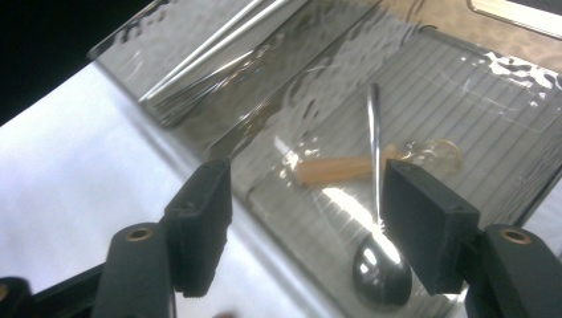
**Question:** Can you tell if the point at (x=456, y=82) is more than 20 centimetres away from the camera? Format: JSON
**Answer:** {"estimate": true}

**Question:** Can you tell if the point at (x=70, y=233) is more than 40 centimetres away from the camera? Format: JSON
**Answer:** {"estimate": false}

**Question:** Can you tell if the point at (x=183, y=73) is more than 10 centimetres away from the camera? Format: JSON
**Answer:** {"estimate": true}

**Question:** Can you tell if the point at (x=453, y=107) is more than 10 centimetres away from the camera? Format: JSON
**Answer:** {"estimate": true}

